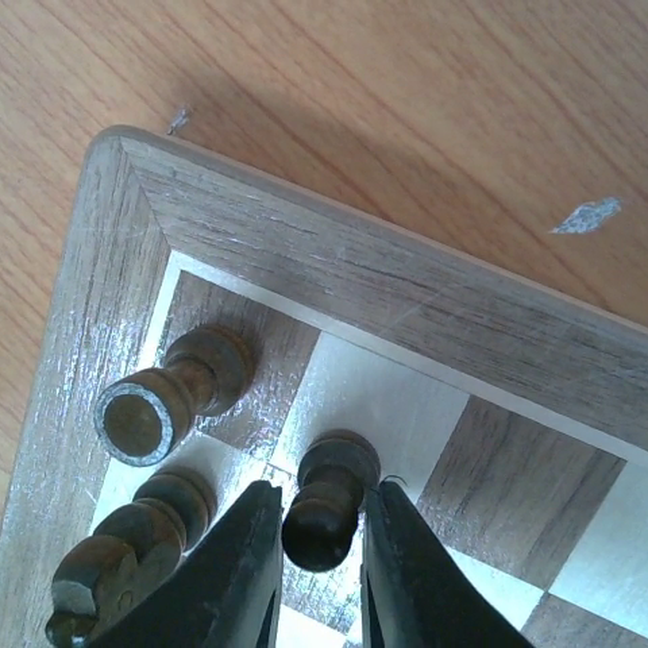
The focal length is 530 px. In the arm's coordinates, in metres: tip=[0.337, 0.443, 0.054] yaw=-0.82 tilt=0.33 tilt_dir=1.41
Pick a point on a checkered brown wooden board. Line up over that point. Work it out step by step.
Checkered brown wooden board: at (593, 550)
Where the gripper would land: (327, 510)
Offset right in the image ≈ 0.048 m
Offset up in the image ≈ -0.008 m
Image right, in the arm's axes = (cos(yaw), sin(yaw)) = (cos(-0.82), sin(-0.82)) = (0.682, -0.731)
Image up, in the arm's axes = (-sin(yaw), cos(yaw)) = (0.731, 0.682)
Move = offset right · image right + offset up · image up = 0.048 · (0.682, -0.731) + (-0.008) · (0.731, 0.682) = (0.027, -0.041) m
New position = tip + move = (0.337, 0.443) + (0.027, -0.041) = (0.364, 0.402) m
Distance to move = √(0.027² + (-0.041)²) = 0.049 m
Lined up before moving (within 0.02 m)? 0.049 ≥ 0.02, so no
